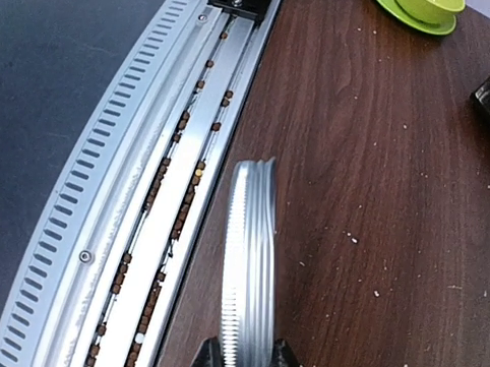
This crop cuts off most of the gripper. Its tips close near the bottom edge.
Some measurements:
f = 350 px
### Distance, please: fingertips to the silver metal lid.
0.033 m

